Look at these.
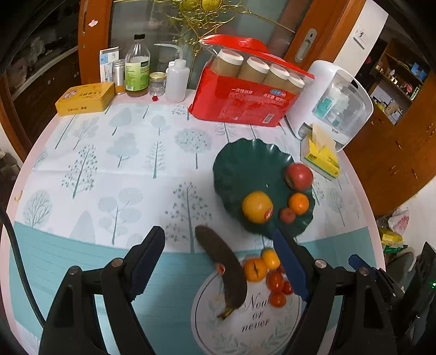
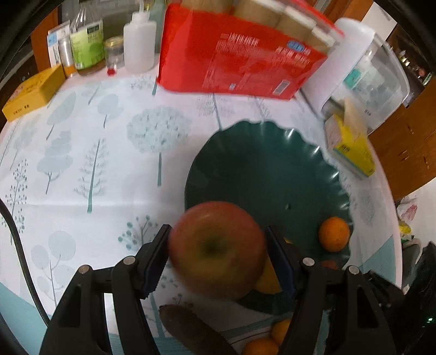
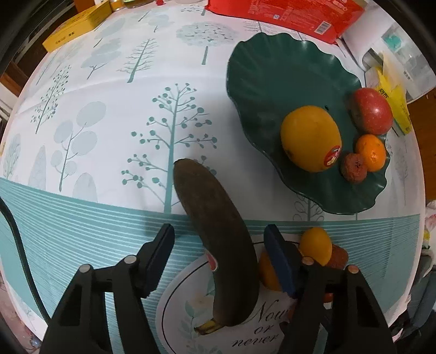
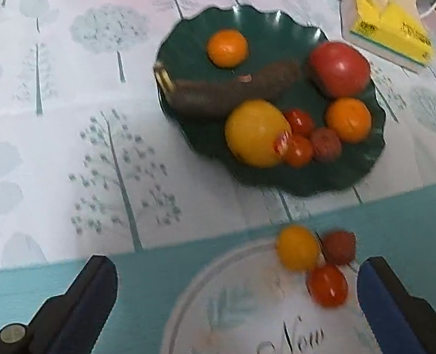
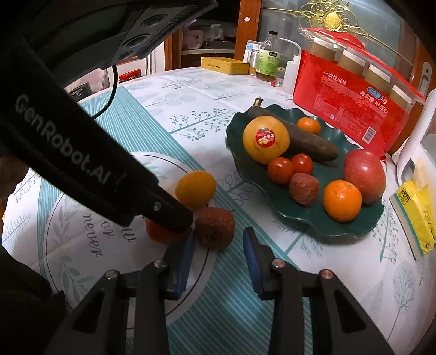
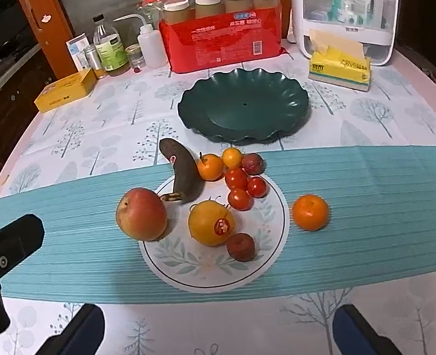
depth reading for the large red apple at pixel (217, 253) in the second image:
2.9 inches
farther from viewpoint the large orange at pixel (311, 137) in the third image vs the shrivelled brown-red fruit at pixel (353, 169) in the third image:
the shrivelled brown-red fruit
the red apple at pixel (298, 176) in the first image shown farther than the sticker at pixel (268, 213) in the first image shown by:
2.1 inches
